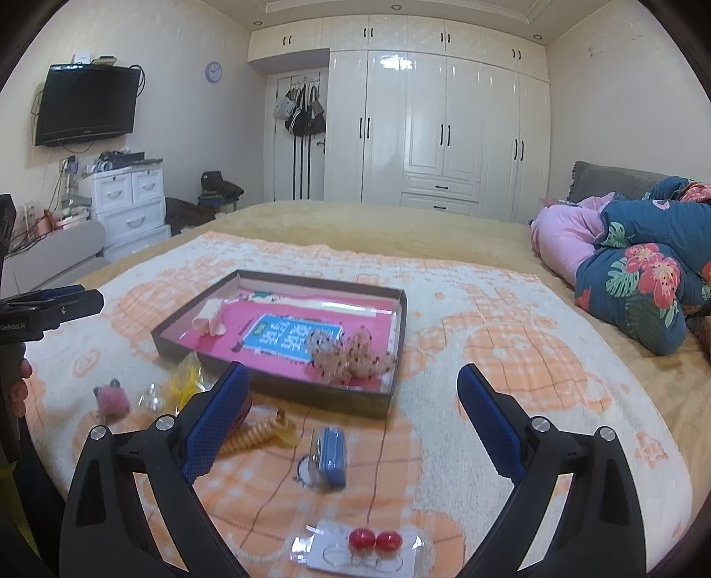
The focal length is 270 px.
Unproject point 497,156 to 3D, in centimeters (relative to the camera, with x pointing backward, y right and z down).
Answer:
(-218.1, 142.2, -133.7)

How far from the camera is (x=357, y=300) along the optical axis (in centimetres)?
43.9

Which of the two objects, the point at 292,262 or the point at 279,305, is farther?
the point at 292,262

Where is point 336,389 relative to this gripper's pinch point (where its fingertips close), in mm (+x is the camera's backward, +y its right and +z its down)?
(-103, -16, 50)

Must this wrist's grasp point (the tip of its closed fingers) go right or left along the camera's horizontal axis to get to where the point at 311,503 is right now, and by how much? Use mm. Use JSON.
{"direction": "left", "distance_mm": 31}

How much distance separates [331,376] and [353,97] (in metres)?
2.818

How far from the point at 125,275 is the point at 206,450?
2.151 feet

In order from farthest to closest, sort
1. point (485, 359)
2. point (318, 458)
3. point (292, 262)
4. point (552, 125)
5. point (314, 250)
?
point (552, 125)
point (314, 250)
point (292, 262)
point (485, 359)
point (318, 458)

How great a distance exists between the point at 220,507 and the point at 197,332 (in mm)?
264

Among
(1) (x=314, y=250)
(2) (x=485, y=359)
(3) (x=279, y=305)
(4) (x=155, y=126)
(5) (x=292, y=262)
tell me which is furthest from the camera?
(4) (x=155, y=126)

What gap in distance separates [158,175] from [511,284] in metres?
1.901

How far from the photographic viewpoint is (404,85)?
6.829ft

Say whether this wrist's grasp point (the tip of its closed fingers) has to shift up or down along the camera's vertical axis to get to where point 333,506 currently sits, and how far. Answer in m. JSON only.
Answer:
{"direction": "down", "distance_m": 0.118}

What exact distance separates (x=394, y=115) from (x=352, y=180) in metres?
0.808

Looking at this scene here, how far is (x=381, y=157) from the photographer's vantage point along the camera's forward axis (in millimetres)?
2449

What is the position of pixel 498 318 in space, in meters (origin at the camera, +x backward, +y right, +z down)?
(-0.415, 0.246, 0.044)

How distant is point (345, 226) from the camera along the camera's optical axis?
1002 mm

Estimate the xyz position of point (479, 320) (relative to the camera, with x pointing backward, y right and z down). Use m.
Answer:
(-0.406, 0.204, 0.045)

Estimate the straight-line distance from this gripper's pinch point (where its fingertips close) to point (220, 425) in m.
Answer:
0.070

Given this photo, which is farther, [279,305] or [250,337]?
[279,305]

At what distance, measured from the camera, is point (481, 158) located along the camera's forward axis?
2.230 metres

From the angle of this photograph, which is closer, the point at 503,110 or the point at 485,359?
the point at 485,359

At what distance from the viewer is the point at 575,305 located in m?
0.493

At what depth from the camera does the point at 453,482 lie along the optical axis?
0.167 meters

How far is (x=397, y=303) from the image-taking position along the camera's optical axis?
424 mm

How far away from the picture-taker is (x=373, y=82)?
2.118m

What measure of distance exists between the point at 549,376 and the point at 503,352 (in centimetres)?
7.9
